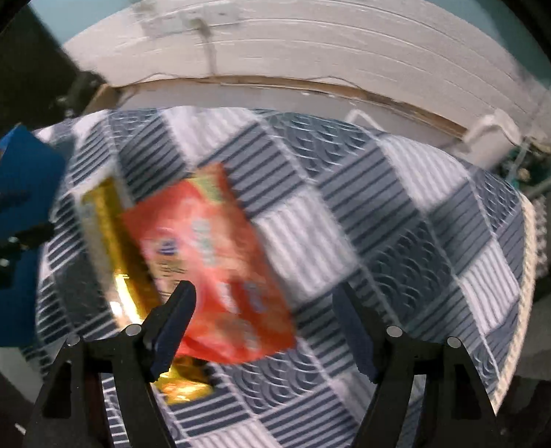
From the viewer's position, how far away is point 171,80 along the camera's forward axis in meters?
0.735

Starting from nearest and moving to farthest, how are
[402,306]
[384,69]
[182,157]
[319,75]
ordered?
[402,306], [182,157], [384,69], [319,75]

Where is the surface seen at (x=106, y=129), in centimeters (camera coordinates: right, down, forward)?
(-20.2, -11.5, 19.9)

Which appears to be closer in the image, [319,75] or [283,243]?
[283,243]

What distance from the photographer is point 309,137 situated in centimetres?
17.7

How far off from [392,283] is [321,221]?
79 mm

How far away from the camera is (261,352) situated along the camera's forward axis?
0.438ft

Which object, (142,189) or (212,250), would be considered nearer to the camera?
(212,250)

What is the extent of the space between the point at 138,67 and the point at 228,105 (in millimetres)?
459

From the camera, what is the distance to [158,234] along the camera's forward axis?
158 millimetres

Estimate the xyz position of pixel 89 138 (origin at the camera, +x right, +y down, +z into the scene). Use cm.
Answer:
(-23.4, -11.1, 20.0)

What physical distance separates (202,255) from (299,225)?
0.077 metres

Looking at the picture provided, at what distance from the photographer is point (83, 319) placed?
0.160 m

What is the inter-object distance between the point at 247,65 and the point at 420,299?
77.3cm

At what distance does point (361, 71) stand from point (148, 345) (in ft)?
2.466

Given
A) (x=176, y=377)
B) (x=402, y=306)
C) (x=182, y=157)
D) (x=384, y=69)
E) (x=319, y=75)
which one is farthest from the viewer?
(x=319, y=75)

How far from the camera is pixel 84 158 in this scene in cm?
19.5

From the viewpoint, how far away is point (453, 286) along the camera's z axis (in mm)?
153

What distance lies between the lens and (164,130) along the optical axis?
190 millimetres

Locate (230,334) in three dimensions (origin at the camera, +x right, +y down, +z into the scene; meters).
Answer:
(-0.029, 0.073, 0.135)

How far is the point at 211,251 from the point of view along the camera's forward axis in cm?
15.2

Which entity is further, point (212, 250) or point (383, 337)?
point (212, 250)

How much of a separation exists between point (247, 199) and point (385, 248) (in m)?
0.120
